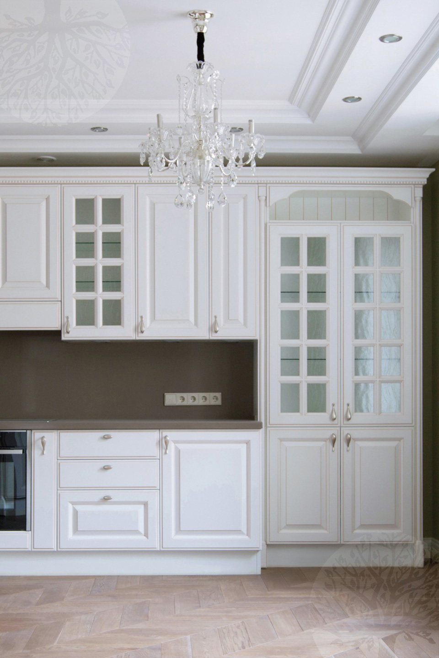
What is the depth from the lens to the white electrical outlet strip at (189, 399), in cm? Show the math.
Edge pixels: (164, 399), (221, 399)
True size across the view ≈ 39.0 cm
Apparent size = 221 − 164 = 57 px
Focal length ≈ 580 px
Depth = focal length × true size ÷ apparent size = 580 × 39.0 ÷ 57 = 396.8 cm
